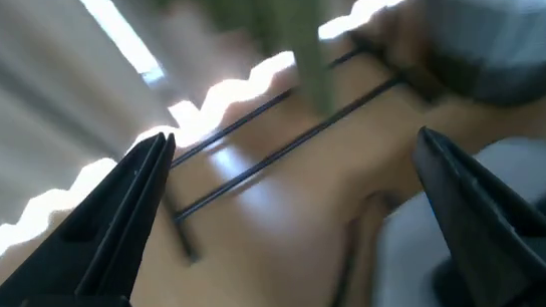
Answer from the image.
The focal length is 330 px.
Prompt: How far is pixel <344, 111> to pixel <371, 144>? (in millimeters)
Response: Approximately 123 mm.

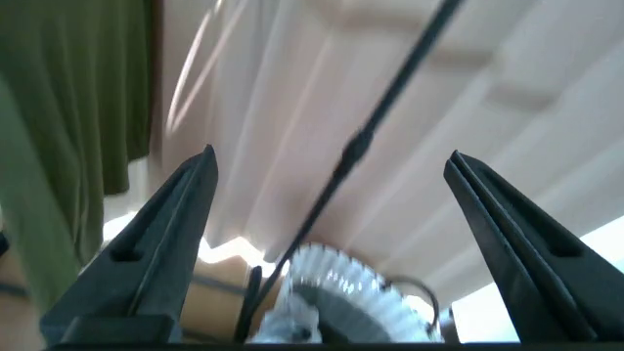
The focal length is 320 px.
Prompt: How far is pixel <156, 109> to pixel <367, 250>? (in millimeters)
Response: Approximately 682 mm.

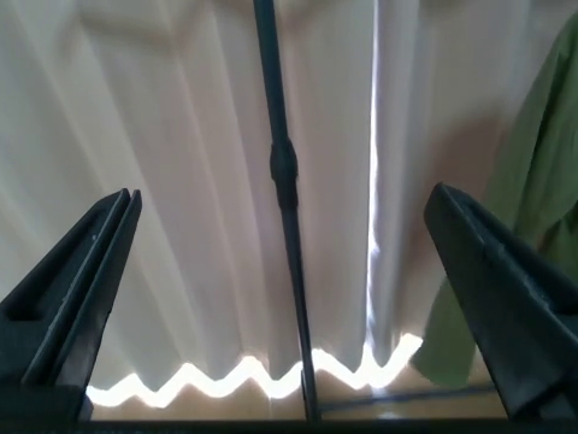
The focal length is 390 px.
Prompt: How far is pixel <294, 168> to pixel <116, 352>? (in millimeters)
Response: Approximately 807 mm.

